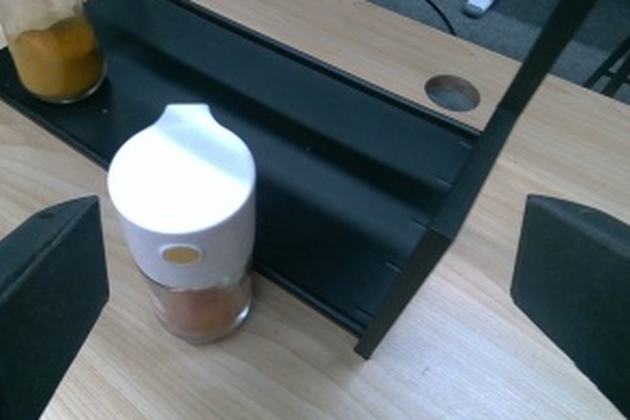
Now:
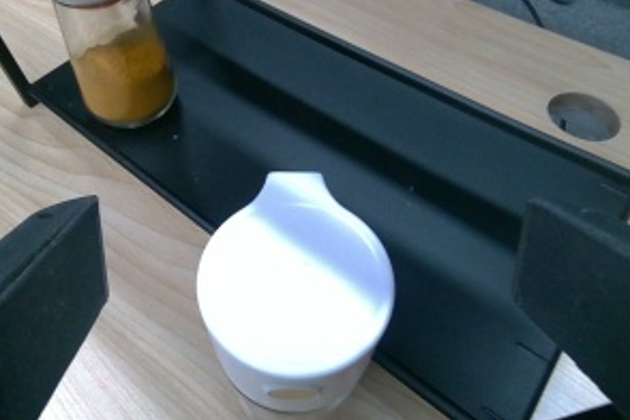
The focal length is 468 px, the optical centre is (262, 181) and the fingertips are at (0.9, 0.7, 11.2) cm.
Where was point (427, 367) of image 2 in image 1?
[312, 280]
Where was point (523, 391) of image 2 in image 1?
[388, 293]
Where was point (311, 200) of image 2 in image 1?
[199, 122]
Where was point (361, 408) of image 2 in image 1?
[262, 319]
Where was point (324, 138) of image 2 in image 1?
[236, 111]
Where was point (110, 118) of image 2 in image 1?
[44, 95]
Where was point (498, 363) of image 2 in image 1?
[369, 274]
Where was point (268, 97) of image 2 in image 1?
[189, 78]
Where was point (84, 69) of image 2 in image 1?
[19, 50]
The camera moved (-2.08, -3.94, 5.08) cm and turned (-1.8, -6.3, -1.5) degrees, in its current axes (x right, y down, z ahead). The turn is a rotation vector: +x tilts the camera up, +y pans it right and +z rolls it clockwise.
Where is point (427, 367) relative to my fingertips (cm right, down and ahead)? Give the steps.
In image 1: (312, 280)
Lens distortion: small
With the camera's turn undone = (312, 280) rotated by (1.8, 6.3, 1.5) degrees = (362, 268)
Disparity in y = 268 - 367 = -99 px
Pixels from centre = 268 - 181 = 87 px
Depth = (focal length * move down - pixels from centre * move ahead) / disparity = (468 * (-3.94) - 87 * 5.08) / (-99) = (-1843.92 - 441.96) / (-99) = -2285.88 / (-99) = 23.1 cm
Right of the camera = (x - centre x) * depth / focal length = (427 - 262) * 23.1 / 468 = 8.1 cm
Down from the camera = (y - centre y) * depth / focal length = (367 - 181) * 23.1 / 468 = 9.2 cm
Offset = (right, down, depth) - fingertips = (8.1, 9.2, 23.1) - (0.9, 0.7, 11.2) = (7.2, 8.5, 11.9) cm
Between the fingers? no
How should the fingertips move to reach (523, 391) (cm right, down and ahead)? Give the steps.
In image 1: (388, 293)
Lens distortion: small
With the camera's turn undone = (388, 293) rotated by (1.8, 6.3, 1.5) degrees = (441, 285)
Disparity in y = 285 - 391 = -106 px
Pixels from centre = 285 - 181 = 104 px
Depth = (focal length * move down - pixels from centre * move ahead) / disparity = (468 * (-3.94) - 104 * 5.08) / (-106) = (-1843.92 - 528.32) / (-106) = -2372.24 / (-106) = 22.4 cm
Right of the camera: about 12.7 cm
Down from the camera: about 10.1 cm
Offset = (right, down, depth) - fingertips = (12.7, 10.1, 22.4) - (0.9, 0.7, 11.2) = (11.8, 9.4, 11.2) cm
Between the fingers? no
